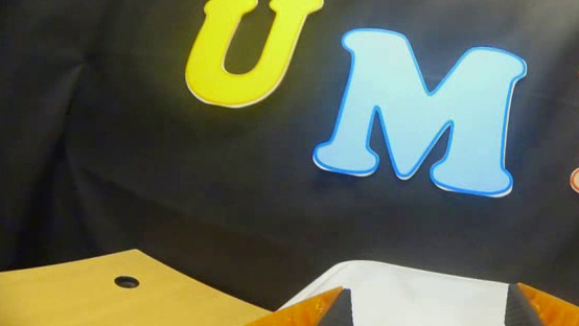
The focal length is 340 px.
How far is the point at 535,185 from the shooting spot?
1.506ft

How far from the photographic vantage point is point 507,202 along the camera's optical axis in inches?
18.86

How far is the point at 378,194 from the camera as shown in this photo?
1.864ft

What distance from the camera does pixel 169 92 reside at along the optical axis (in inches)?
28.67

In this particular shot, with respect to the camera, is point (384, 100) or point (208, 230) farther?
point (208, 230)

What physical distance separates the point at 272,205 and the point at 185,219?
0.223m

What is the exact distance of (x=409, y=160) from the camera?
54.5cm

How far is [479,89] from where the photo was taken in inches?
19.70

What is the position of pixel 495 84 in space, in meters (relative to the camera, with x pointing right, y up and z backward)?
(0.354, 0.162, -0.489)

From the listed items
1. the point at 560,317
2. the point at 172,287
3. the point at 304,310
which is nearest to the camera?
the point at 560,317

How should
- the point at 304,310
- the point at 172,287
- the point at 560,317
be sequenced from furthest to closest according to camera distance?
1. the point at 172,287
2. the point at 304,310
3. the point at 560,317

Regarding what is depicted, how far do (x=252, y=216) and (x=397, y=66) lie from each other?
0.428m

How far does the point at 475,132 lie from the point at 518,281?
0.331 metres

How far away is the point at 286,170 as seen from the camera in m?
0.637

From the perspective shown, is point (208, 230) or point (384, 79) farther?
point (208, 230)

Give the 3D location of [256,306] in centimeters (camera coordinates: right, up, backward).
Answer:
(-9.9, -33.5, -65.4)

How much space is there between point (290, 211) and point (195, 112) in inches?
12.33

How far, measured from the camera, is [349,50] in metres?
0.600

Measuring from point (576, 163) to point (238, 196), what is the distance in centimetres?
65.5

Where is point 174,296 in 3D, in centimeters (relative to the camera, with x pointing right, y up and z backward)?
(-27.5, -30.1, -62.4)

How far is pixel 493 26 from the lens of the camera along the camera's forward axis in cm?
49.5

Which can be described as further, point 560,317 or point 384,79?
point 384,79

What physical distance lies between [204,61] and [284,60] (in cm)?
19.6
